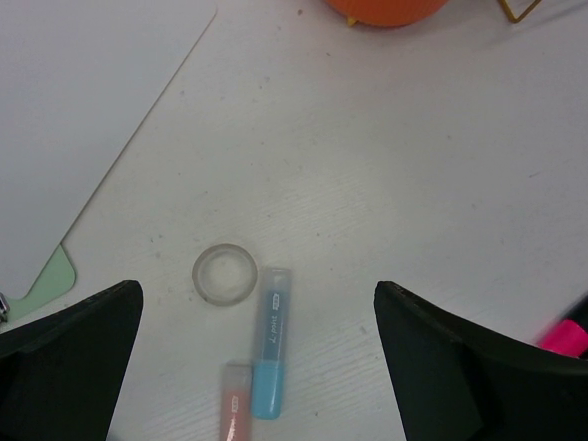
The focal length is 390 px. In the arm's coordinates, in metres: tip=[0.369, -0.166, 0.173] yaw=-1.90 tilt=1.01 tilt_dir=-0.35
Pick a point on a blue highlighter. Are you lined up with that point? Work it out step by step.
Blue highlighter: at (270, 345)
Spot straight below the gripper: (260, 292)
Offset right in the picture: about 0.008 m
Offset up in the picture: about -0.042 m
Picture right, in the arm's axes = (cos(yaw), sin(yaw)) = (cos(-1.90), sin(-1.90)) = (-0.323, -0.946)
Picture up, in the arm's axes = (-sin(yaw), cos(yaw)) = (0.946, -0.323)
Move = offset right * picture right + offset up * picture up = 0.008 * (-0.323, -0.946) + (-0.042) * (0.946, -0.323) = (-0.042, 0.006) m
Goal = tip + move = (0.369, -0.166) + (-0.042, 0.006) = (0.327, -0.160) m
Length of the move = sqrt((-0.042)^2 + 0.006^2) = 0.042 m
Lined up (within 0.02 m)? 0.042 >= 0.02, so no
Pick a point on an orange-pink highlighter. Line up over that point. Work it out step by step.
Orange-pink highlighter: at (235, 421)
Spot straight below the gripper: (260, 292)
Offset right in the picture: about -0.020 m
Offset up in the picture: about -0.100 m
Picture right, in the arm's axes = (cos(yaw), sin(yaw)) = (cos(-1.90), sin(-1.90)) = (-0.323, -0.946)
Picture up, in the arm's axes = (-sin(yaw), cos(yaw)) = (0.946, -0.323)
Move = offset right * picture right + offset up * picture up = -0.020 * (-0.323, -0.946) + (-0.100) * (0.946, -0.323) = (-0.088, 0.051) m
Goal = tip + move = (0.369, -0.166) + (-0.088, 0.051) = (0.281, -0.115) m
Length of the move = sqrt((-0.088)^2 + 0.051^2) = 0.102 m
Lined up before the move (within 0.02 m)? 0.102 >= 0.02, so no
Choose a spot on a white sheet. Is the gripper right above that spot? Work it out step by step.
White sheet: at (61, 120)
Spot straight below the gripper: (260, 292)
Offset right in the picture: about -0.169 m
Offset up in the picture: about 0.146 m
Picture right, in the arm's axes = (cos(yaw), sin(yaw)) = (cos(-1.90), sin(-1.90)) = (-0.323, -0.946)
Picture up, in the arm's axes = (-sin(yaw), cos(yaw)) = (0.946, -0.323)
Move = offset right * picture right + offset up * picture up = -0.169 * (-0.323, -0.946) + 0.146 * (0.946, -0.323) = (0.193, 0.113) m
Goal = tip + move = (0.369, -0.166) + (0.193, 0.113) = (0.562, -0.053) m
Length of the move = sqrt(0.193^2 + 0.113^2) = 0.224 m
Lined up (within 0.02 m)? 0.224 >= 0.02, so no
